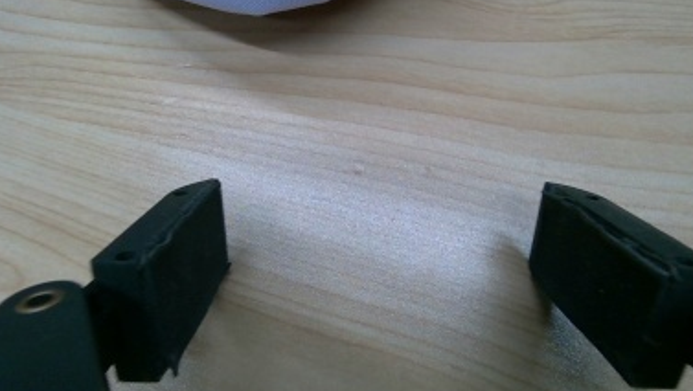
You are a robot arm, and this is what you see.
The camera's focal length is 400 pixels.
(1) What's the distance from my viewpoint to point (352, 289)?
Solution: 0.100 metres
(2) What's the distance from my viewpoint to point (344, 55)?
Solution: 0.135 metres
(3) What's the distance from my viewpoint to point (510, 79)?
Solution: 0.131 metres
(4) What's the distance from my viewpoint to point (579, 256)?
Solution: 0.075 metres
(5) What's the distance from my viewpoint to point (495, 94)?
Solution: 0.128 metres
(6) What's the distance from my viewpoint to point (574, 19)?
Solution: 0.144 metres
